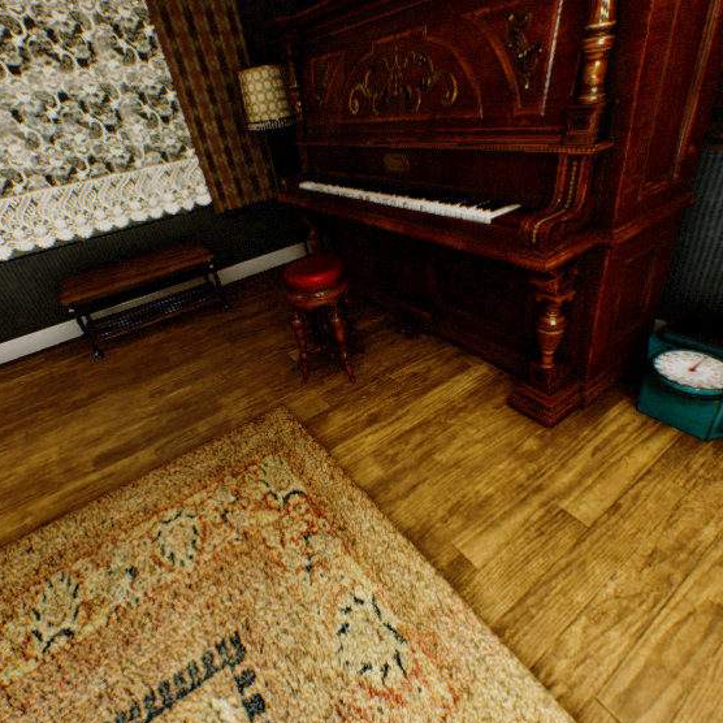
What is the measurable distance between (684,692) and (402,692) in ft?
2.66

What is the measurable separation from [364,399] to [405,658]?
1383mm

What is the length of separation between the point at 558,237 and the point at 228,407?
208 cm

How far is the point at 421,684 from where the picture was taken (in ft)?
4.20

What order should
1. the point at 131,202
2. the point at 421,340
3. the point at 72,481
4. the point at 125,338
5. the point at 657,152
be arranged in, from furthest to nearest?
the point at 131,202 → the point at 125,338 → the point at 421,340 → the point at 72,481 → the point at 657,152

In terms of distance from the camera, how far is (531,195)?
184 centimetres

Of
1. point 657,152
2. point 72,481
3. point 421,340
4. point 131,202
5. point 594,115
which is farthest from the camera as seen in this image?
point 131,202

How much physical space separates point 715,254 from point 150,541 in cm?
307

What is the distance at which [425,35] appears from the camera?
6.66 ft

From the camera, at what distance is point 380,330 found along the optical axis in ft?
10.4

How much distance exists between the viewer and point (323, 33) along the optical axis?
8.81 feet

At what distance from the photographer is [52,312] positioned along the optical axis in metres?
3.74

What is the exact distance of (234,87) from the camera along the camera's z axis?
12.2ft

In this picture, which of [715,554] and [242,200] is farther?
[242,200]

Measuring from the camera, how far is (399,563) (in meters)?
1.61

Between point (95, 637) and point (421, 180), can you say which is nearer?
point (95, 637)

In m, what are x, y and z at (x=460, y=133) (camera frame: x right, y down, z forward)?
(0.49, -1.13, 2.02)

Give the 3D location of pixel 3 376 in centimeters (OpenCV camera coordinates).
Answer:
(-294, 12, 348)

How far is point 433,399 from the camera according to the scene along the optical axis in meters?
2.42

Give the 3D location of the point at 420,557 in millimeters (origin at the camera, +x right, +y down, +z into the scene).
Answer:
(229, 754, 1617)

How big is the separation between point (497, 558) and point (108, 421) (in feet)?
8.06

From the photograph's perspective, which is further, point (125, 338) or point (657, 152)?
point (125, 338)

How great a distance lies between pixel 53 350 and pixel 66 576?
266cm
